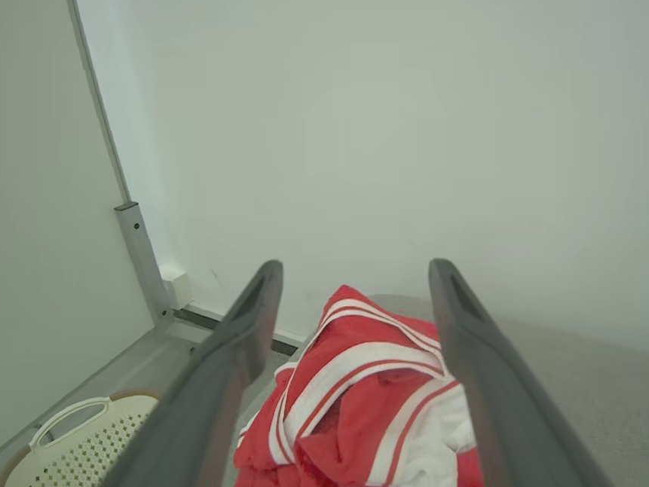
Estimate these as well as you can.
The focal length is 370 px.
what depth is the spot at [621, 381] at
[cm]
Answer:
30.9
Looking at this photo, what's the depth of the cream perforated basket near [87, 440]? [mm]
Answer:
559
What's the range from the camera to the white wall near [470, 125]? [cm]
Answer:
48.0
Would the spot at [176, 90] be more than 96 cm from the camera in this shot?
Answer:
No
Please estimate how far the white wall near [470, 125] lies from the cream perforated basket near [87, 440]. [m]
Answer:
0.739
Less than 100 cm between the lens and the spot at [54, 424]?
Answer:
Yes
